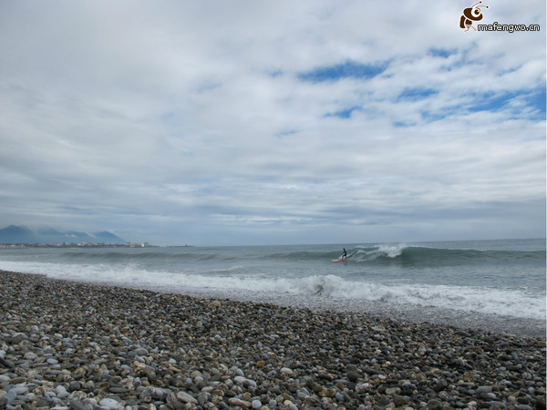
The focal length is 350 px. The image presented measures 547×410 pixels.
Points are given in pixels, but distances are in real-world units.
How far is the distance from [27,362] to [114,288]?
30.8ft

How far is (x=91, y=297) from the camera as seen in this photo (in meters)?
10.5

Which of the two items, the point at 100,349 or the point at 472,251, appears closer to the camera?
the point at 100,349

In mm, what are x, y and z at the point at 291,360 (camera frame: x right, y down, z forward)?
(282, 2468, 5594)

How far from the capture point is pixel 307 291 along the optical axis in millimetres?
14859

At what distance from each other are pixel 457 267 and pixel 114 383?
87.7ft

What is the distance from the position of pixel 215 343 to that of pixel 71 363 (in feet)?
8.28

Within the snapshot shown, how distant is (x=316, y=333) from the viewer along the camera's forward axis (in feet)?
23.8

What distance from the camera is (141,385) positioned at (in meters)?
3.94

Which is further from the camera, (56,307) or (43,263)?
(43,263)

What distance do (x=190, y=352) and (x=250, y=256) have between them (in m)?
39.0

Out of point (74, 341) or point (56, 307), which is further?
point (56, 307)

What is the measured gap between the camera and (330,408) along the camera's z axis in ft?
13.1

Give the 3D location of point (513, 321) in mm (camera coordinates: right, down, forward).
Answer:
(6254, 3026, 9172)

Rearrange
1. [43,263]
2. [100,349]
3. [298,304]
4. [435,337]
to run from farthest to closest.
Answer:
1. [43,263]
2. [298,304]
3. [435,337]
4. [100,349]

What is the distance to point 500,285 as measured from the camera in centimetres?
1555

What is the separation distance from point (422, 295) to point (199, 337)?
30.1ft

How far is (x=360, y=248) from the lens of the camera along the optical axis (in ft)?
148

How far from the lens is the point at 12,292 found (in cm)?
1062

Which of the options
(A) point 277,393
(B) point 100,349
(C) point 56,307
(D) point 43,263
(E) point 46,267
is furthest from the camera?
(D) point 43,263

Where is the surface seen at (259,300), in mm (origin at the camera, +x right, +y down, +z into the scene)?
(-491, 3308, 12234)

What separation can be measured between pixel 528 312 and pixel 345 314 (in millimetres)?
5348

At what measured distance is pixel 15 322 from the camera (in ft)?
20.6
